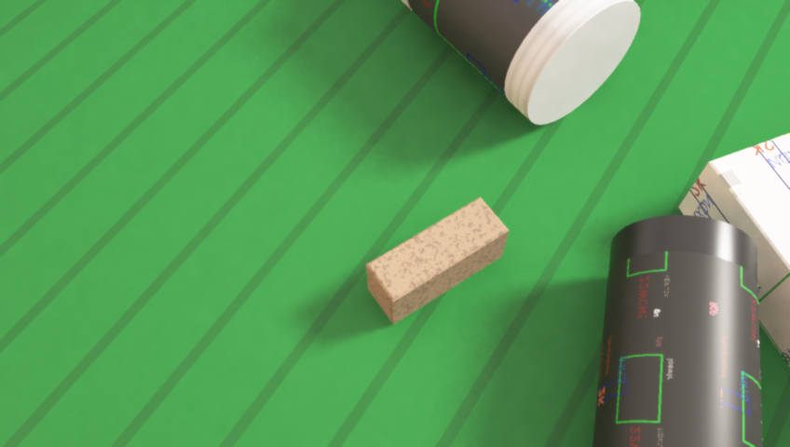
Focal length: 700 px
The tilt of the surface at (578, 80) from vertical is 0°.
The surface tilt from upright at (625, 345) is 33°.
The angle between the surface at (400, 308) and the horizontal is 90°.
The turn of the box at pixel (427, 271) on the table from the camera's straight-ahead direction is 57°.
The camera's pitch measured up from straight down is 30°.
